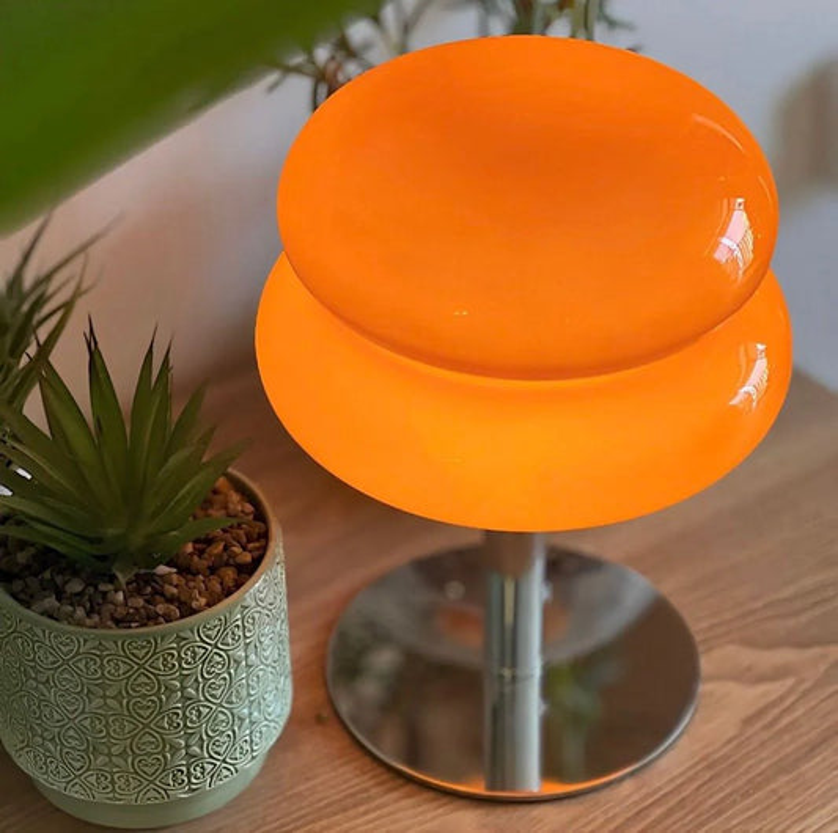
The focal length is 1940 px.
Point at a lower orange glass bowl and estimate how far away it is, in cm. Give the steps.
Position in the image: (521, 420)
Edge pixels: (275, 410), (766, 425)
Span in the image = sqrt((766 - 275)**2 + (425 - 410)**2) = 491 px
Physical span ~ 18.0 cm
Depth = focal length * physical span / span in the image = 1940 * 18.0 / 491 = 71.1 cm
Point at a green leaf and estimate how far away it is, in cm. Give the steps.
Position in the image: (106, 412)
Edge pixels: (90, 324), (120, 481)
Span in the image = sqrt((120 - 90)**2 + (481 - 324)**2) = 160 px
Physical span ~ 6.3 cm
Depth = focal length * physical span / span in the image = 1940 * 6.3 / 160 = 76.4 cm
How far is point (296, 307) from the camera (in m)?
0.751
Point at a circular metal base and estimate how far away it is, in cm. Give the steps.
Position in the image: (463, 695)
Edge pixels: (327, 670), (695, 682)
Span in the image = sqrt((695 - 327)**2 + (682 - 670)**2) = 368 px
Physical span ~ 17.2 cm
Depth = focal length * physical span / span in the image = 1940 * 17.2 / 368 = 90.7 cm
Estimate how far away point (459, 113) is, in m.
0.671
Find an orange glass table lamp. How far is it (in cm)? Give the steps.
Position in the image: (521, 388)
Edge pixels: (508, 797), (533, 36)
Span in the image = sqrt((533 - 508)**2 + (797 - 36)**2) = 761 px
Physical span ~ 27.5 cm
Depth = focal length * physical span / span in the image = 1940 * 27.5 / 761 = 70.1 cm
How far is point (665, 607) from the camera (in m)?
0.946
